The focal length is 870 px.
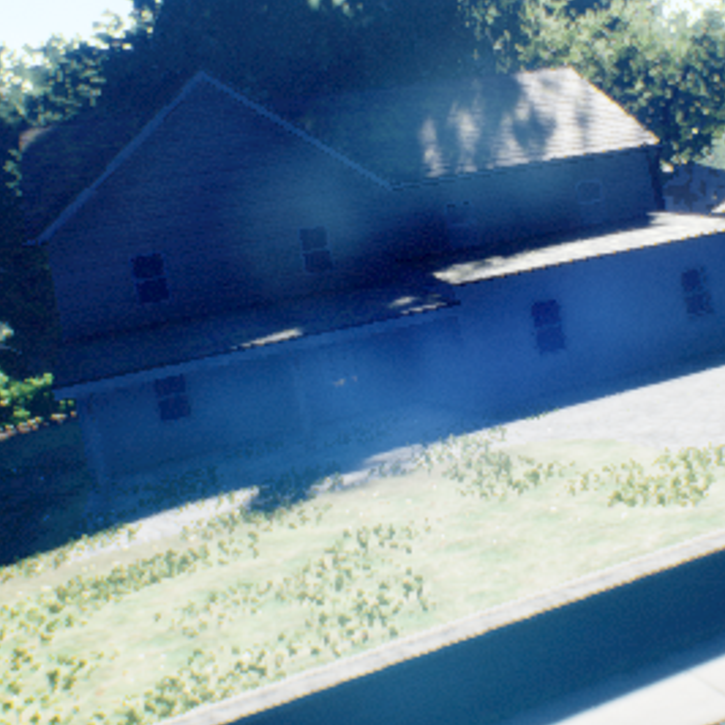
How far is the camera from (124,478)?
24890mm

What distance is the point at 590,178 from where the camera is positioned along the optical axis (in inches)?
1170

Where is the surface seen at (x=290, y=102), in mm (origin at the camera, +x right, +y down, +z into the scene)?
(-2635, -9787, 31912)

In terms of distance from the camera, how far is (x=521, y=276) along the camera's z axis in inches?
935

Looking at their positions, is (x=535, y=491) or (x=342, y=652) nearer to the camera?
(x=342, y=652)

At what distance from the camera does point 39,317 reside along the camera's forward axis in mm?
70345

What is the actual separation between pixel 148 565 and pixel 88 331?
1250 cm

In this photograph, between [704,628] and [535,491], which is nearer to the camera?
[704,628]

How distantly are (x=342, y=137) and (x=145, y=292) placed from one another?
874 centimetres

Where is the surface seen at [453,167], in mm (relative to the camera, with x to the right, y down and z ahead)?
(3101, -6613, 28512)

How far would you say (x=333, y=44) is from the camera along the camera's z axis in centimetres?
3518

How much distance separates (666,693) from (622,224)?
2358cm

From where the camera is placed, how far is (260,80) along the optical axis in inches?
1684

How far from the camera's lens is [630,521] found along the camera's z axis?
1187cm

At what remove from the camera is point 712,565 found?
8.18 m

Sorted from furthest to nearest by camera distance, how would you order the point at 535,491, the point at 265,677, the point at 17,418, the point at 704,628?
the point at 17,418 → the point at 535,491 → the point at 265,677 → the point at 704,628

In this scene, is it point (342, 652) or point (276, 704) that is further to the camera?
point (342, 652)

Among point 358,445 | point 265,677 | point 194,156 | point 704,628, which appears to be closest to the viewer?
point 704,628

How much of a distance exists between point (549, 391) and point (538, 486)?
9.78m

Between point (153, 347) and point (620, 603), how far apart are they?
17.3 meters

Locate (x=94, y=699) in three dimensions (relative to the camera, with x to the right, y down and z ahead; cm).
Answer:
(-283, 354, 1026)

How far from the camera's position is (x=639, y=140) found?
30.1 m

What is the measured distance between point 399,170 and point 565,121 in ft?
24.3
